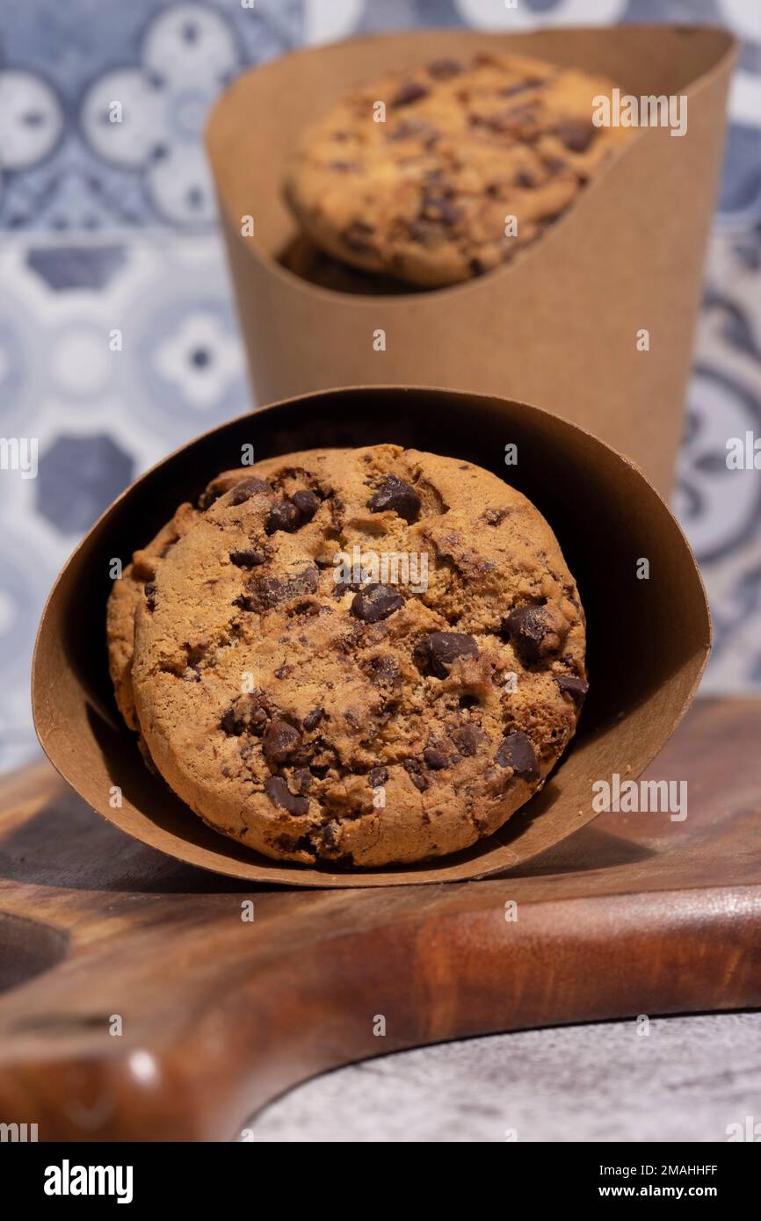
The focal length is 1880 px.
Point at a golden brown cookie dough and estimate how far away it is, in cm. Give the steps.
Pixel: (359, 657)
Edge pixels: (140, 712), (579, 602)
Size in pixels = √((579 − 140)² + (712 − 602)²) = 453 px
Actual size ≈ 6.9 cm
Distance = focal length × actual size / size in pixels = 1880 × 6.9 / 453 = 28.6 cm
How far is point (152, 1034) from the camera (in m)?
0.23
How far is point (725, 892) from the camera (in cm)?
27.0
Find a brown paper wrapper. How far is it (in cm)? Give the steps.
Pixel: (472, 431)
Edge pixels: (32, 680), (697, 573)
Size in pixels = √((697 − 32)² + (680 − 573)²) = 674 px
Actual size ≈ 10.9 cm
Distance = focal length × actual size / size in pixels = 1880 × 10.9 / 674 = 30.4 cm
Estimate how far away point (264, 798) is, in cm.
27.9
